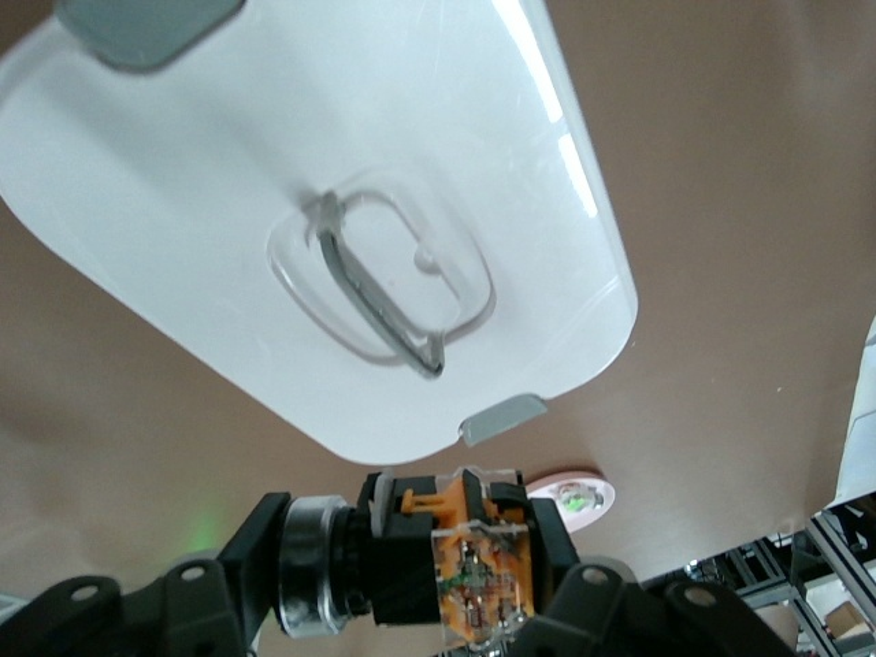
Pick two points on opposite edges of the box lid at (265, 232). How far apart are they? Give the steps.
Physical size ≈ 28.4 cm
Opposite edges: (30, 232), (617, 232)
Size in the image = 617 - 30 = 587 px
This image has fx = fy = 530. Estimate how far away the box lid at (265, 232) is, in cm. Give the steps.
Depth = focal length × physical size / size in the image = 530 × 28.4 / 587 = 25.6 cm
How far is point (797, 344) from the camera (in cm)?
64.8
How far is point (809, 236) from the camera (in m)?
0.520
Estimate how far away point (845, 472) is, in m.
0.965
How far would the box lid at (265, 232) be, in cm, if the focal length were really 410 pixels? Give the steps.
Depth = focal length × physical size / size in the image = 410 × 28.4 / 587 = 19.8 cm
